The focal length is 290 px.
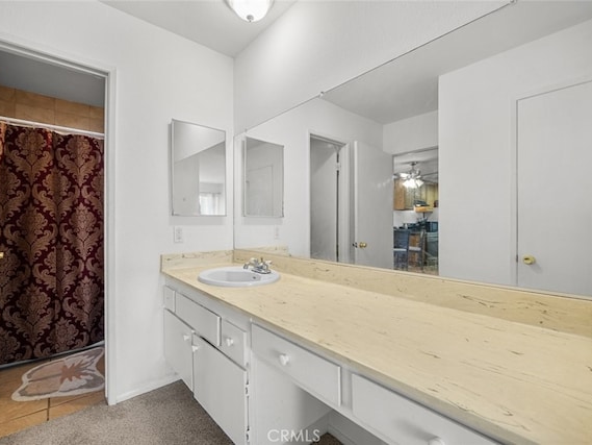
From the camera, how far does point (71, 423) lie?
5.11 ft

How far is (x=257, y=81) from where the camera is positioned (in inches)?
81.3

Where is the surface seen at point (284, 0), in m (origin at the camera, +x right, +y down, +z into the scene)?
(-0.07, -1.33, 1.73)

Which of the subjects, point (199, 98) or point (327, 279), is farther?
point (199, 98)

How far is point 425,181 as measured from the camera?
3.99 ft

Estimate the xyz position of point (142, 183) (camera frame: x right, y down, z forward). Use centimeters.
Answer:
(-99, -25, 185)

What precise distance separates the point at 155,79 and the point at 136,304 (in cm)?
148

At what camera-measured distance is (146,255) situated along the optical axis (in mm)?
1870

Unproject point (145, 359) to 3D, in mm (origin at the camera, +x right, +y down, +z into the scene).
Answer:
(-979, 884, 1863)

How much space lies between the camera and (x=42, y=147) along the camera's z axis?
2327 mm

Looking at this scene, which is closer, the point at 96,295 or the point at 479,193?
the point at 479,193

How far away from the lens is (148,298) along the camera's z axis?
6.16ft

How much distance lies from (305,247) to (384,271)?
58 centimetres

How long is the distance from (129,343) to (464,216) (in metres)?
1.98

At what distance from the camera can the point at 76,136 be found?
2484 mm

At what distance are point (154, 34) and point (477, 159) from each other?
2.08m

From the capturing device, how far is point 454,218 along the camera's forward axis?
1.12 metres

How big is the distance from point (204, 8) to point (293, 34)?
57 cm

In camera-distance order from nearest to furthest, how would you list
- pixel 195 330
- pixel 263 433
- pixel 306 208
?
1. pixel 263 433
2. pixel 195 330
3. pixel 306 208

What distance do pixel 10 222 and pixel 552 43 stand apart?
3293mm

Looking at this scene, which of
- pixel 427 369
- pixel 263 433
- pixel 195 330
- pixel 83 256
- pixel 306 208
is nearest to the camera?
pixel 427 369

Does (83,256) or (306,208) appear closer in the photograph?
(306,208)

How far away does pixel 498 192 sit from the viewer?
1.00 meters
